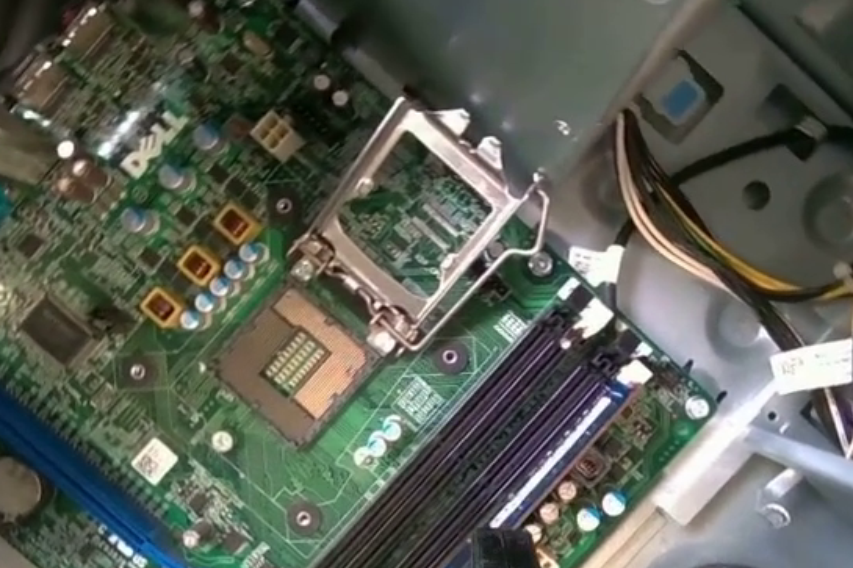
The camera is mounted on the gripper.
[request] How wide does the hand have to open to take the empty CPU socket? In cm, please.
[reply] about 4.1 cm
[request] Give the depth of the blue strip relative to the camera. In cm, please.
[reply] about 19.1 cm
